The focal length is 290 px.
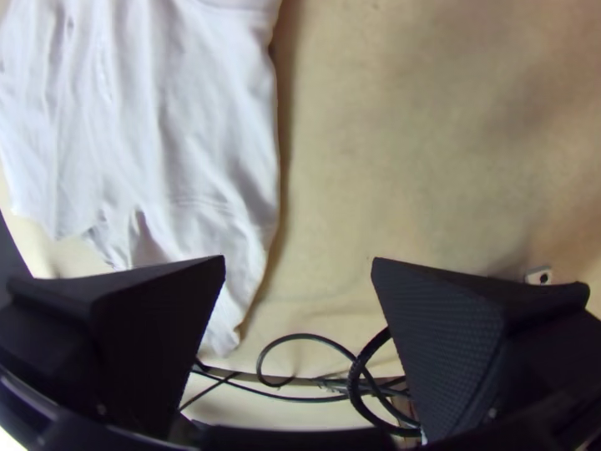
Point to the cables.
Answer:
(355, 384)

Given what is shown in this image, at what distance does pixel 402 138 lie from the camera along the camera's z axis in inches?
5.48

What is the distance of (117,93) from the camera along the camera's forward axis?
0.17 metres

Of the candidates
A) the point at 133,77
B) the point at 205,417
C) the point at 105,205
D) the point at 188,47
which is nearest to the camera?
the point at 188,47

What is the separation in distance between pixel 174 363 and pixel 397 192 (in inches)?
5.39

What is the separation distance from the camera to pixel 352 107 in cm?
13.8

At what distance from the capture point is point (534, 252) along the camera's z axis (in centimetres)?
14.5

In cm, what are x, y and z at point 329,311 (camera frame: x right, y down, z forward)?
(2.2, 6.7, 21.5)

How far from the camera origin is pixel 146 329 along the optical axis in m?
0.06

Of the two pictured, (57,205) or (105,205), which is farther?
(57,205)

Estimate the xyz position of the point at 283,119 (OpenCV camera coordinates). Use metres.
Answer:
(-0.010, -0.059, 0.152)

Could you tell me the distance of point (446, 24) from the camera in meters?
0.10

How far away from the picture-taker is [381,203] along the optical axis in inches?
6.32

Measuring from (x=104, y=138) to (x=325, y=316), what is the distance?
0.786 ft

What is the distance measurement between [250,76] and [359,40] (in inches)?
2.42

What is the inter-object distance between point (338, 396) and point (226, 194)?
243 millimetres

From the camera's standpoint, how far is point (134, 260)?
0.26 m

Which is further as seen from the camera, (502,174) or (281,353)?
(281,353)
